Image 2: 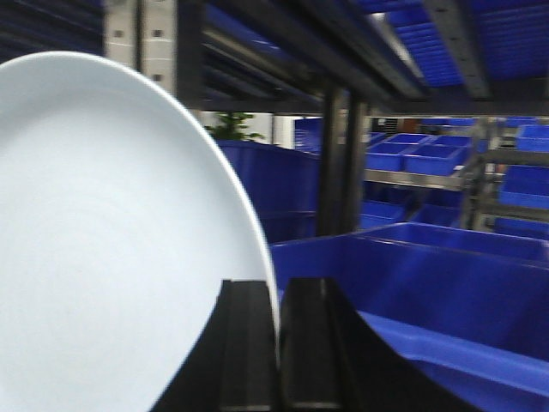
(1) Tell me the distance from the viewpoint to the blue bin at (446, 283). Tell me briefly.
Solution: Roughly 67.7 centimeters.
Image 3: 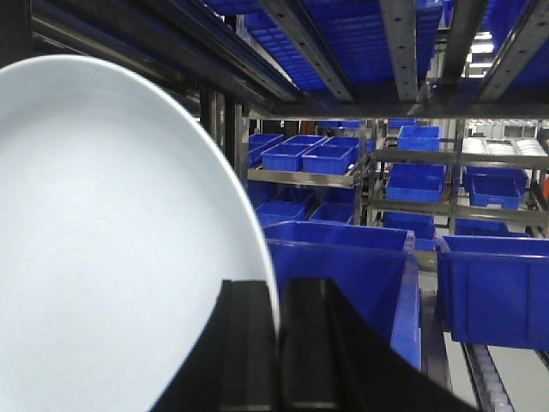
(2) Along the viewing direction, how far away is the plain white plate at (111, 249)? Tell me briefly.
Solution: The camera is 16.7 centimeters from the plain white plate at (111, 249).
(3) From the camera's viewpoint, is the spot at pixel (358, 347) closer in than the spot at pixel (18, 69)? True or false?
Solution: True
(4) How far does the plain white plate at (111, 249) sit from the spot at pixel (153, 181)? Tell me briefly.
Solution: Around 3.3 centimeters, point to point.
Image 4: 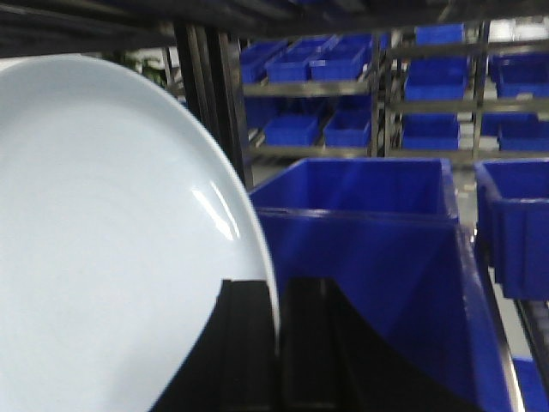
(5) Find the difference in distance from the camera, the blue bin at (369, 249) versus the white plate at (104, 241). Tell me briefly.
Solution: Estimated 39.5 centimeters.
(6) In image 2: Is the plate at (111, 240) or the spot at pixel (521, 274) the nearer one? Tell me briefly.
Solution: The plate at (111, 240) is the nearer one.
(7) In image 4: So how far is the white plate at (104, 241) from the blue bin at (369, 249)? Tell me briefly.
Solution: Roughly 44.3 centimeters in a straight line.
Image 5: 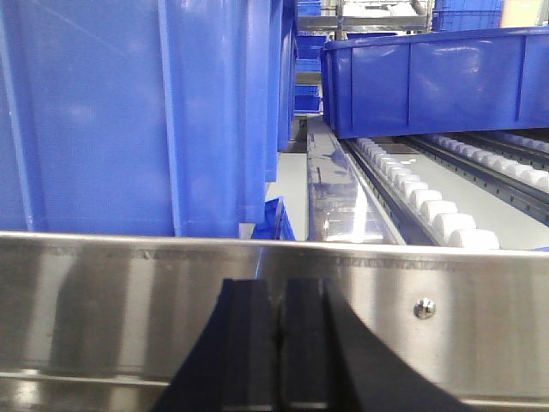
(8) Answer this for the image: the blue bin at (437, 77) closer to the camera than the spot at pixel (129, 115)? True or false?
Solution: False
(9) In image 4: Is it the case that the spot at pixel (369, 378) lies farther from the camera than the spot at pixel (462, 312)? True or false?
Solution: False
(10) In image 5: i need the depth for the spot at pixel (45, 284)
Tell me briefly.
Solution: It's 19.7 centimeters away.
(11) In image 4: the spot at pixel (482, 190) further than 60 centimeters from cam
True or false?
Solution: True
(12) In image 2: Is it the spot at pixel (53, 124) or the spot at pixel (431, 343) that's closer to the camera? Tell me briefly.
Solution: That would be the spot at pixel (53, 124).
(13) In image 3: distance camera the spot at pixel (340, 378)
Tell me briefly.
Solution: It's roughly 8.3 centimeters from the lens.
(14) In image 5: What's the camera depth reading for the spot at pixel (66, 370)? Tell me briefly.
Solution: Roughly 21.7 centimeters from the viewpoint.
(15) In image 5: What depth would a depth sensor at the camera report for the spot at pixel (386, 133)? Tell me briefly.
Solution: The depth is 79.4 centimeters.
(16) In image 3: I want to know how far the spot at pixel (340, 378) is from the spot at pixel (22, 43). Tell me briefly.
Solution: Close to 50.0 centimeters.
